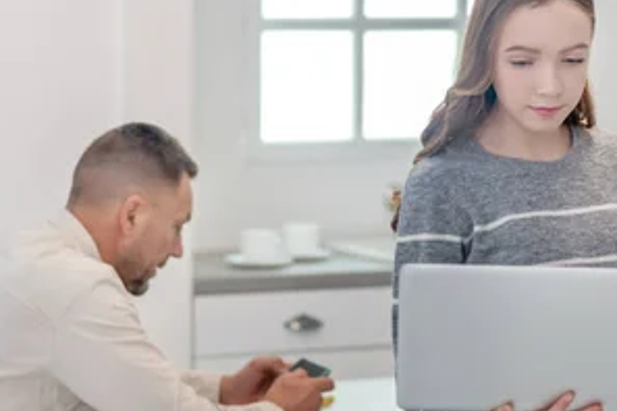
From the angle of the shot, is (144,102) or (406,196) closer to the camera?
(406,196)

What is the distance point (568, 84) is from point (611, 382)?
0.38m

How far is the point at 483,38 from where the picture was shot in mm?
2575

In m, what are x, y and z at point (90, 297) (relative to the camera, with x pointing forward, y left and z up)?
(3.19, 0.34, -0.14)

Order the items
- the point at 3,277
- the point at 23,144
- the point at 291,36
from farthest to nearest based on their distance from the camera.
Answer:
1. the point at 291,36
2. the point at 23,144
3. the point at 3,277

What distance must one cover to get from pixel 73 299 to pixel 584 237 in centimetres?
97

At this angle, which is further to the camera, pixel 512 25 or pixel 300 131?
pixel 300 131

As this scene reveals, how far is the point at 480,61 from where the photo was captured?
2.58 metres

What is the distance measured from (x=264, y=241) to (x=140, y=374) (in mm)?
1678

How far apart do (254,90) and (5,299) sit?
82.6 inches

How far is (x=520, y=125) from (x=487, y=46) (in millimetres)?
112

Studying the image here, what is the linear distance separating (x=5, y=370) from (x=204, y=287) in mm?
1403

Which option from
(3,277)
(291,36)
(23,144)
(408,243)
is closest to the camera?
(408,243)

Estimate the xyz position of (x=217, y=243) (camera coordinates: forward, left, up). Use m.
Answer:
(5.23, 0.23, -0.10)

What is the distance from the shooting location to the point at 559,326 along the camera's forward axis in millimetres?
2414

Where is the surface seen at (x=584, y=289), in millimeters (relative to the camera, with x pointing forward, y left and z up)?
(2411, -324, -99)

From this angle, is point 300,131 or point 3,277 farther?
point 300,131

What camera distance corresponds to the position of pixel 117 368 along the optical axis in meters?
3.16

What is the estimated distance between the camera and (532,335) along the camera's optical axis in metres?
2.42

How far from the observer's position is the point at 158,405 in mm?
3128

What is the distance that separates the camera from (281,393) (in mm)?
3323

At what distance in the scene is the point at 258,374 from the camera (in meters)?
3.49

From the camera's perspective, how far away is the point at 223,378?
3549 mm
